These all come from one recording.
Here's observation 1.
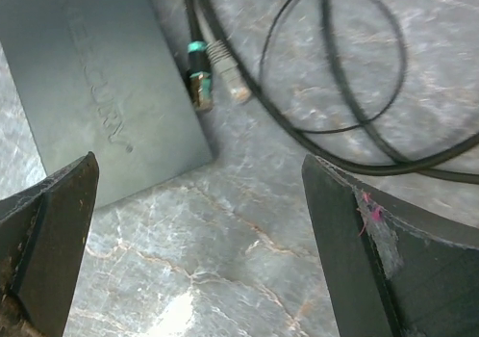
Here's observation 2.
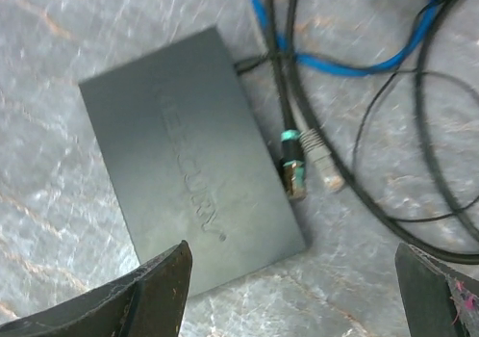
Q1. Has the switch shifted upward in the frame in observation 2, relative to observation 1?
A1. no

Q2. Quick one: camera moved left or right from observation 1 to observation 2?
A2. left

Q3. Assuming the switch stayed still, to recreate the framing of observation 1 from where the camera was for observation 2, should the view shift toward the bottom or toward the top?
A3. toward the bottom

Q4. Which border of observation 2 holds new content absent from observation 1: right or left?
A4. left

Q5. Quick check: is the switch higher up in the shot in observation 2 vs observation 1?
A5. no

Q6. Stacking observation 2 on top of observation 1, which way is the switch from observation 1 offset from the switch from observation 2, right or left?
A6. left

